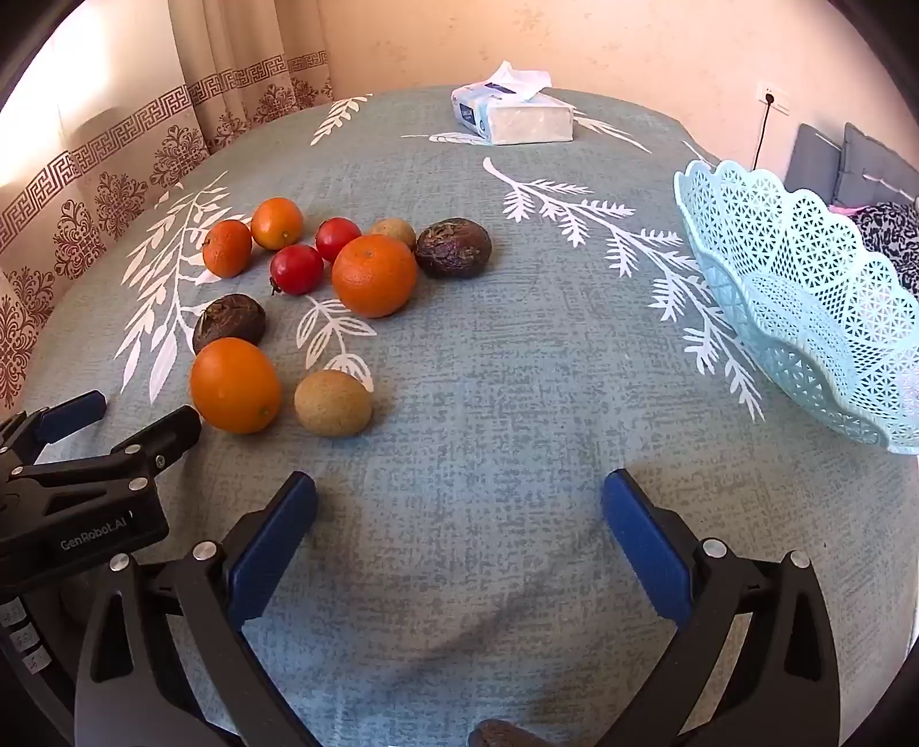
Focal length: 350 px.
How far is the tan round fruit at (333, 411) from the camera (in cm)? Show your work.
Physical size ≈ 2.3 cm
Edges: (333, 369), (333, 436)
Apparent size = 436 − 369 = 67 px
Depth = focal length × physical size / apparent size = 350 × 2.3 / 67 = 12.0 cm
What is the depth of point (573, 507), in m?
0.104
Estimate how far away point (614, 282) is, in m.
0.165
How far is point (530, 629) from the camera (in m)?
0.081
